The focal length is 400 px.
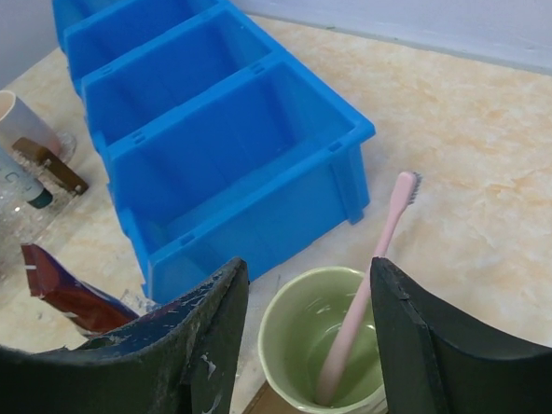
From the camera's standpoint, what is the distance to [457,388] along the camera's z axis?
0.191 feet

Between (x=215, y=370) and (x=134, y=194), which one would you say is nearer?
(x=215, y=370)

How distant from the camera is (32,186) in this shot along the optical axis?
0.523 metres

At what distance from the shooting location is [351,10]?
60.6cm

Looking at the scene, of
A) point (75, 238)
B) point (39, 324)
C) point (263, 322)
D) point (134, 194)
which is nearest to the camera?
point (263, 322)

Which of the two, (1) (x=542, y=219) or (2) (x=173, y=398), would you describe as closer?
(2) (x=173, y=398)

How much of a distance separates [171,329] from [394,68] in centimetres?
51.5

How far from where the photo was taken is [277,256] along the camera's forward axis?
392 mm

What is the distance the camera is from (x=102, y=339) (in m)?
0.080

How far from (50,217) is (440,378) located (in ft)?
1.872

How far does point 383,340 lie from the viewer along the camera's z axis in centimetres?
11.9

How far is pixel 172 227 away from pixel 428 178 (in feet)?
0.943

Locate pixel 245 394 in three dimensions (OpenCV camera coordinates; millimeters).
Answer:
(-25, 159, 343)

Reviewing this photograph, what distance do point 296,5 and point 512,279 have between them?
56.0 cm

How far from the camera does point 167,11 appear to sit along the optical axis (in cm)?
62.5

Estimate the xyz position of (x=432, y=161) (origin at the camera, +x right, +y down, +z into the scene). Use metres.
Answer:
(0.168, -0.049, 0.418)

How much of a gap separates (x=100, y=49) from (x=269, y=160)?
332 mm

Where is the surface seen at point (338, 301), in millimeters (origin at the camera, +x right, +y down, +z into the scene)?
(45, 68, 285)

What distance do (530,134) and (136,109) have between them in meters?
0.468

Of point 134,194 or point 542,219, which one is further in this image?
point 134,194

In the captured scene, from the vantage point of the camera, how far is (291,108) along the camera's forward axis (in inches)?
17.60

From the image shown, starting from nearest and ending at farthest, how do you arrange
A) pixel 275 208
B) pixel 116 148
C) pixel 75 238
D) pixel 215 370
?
pixel 215 370
pixel 275 208
pixel 116 148
pixel 75 238

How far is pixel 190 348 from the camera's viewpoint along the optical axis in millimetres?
82
